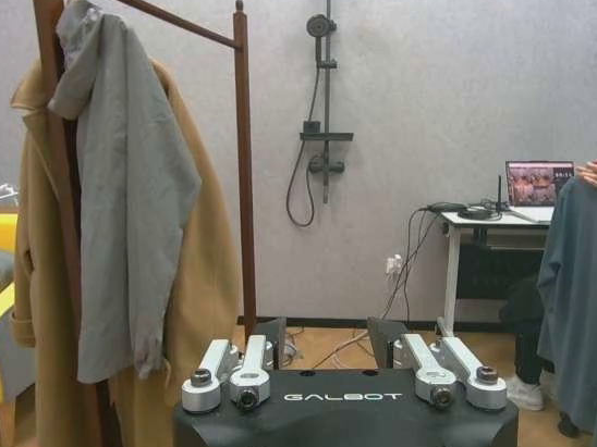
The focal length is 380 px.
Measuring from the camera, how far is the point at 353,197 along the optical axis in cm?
193.4

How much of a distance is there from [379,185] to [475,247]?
537 mm

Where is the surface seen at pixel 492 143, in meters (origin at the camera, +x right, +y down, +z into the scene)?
(0.940, -0.390, 1.848)

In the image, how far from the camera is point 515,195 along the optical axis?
168.6cm

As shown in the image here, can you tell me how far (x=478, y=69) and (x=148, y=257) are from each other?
180.6 cm

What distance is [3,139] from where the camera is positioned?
6.511ft

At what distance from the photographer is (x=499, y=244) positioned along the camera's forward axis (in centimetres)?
155.4

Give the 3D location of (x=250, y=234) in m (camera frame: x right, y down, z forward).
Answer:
(-0.163, 0.037, 1.288)

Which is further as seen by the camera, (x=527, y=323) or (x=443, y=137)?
(x=443, y=137)

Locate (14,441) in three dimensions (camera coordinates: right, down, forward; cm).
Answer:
(-97.6, 75.0, 127.6)

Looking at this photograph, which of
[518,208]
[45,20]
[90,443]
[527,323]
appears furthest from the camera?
[518,208]

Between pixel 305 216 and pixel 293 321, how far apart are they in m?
0.58

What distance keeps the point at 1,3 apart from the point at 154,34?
773mm

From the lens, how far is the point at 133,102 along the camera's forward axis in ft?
1.82

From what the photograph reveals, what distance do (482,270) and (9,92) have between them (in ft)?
8.28

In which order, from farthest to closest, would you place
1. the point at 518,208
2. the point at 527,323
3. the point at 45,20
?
the point at 518,208 > the point at 527,323 > the point at 45,20

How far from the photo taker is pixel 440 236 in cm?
193.8

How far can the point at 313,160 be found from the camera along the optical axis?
1.89 metres

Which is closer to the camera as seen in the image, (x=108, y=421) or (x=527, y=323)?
(x=108, y=421)

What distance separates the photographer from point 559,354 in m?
1.13

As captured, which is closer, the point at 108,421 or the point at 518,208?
the point at 108,421

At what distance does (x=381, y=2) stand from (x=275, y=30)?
509 mm

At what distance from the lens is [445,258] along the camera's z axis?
1958 mm
